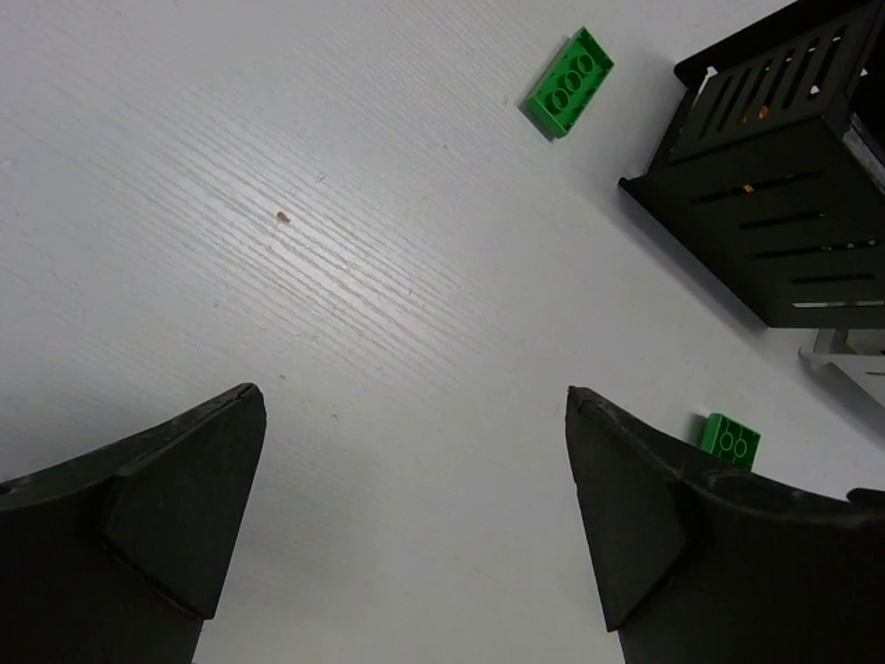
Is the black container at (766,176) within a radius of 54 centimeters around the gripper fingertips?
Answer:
Yes
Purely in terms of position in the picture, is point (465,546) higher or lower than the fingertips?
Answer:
Lower
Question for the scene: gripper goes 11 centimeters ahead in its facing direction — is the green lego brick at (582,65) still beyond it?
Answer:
Yes
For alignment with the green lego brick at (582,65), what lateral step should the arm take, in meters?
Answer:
right: 0.099
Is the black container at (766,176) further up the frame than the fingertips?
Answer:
Yes
